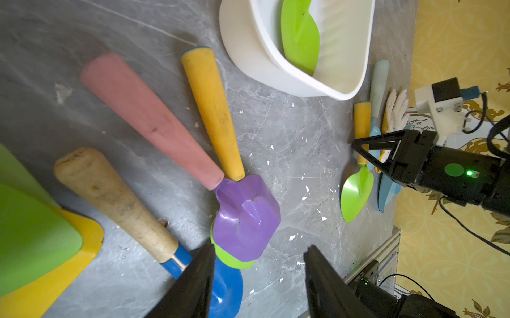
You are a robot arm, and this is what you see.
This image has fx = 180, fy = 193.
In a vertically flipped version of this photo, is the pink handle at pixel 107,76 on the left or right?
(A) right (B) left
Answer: B
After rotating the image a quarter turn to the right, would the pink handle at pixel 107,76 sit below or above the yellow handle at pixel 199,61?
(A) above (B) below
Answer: A
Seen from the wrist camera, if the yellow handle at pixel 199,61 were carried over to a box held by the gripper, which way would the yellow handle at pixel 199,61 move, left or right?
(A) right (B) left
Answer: A
